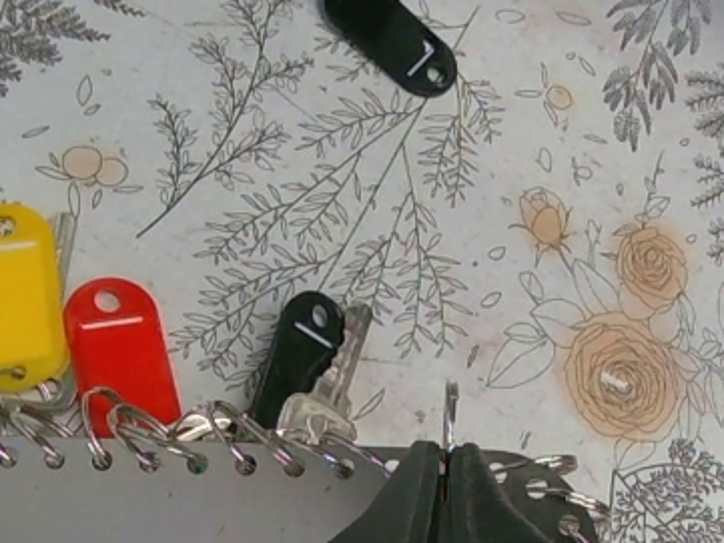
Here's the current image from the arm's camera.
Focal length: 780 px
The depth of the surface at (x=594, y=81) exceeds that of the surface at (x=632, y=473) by 52 mm.
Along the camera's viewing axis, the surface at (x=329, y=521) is 165 mm out.
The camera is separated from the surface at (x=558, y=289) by 234 mm.
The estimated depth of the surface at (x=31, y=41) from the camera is 230 mm.
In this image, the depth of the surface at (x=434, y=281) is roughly 227 mm.
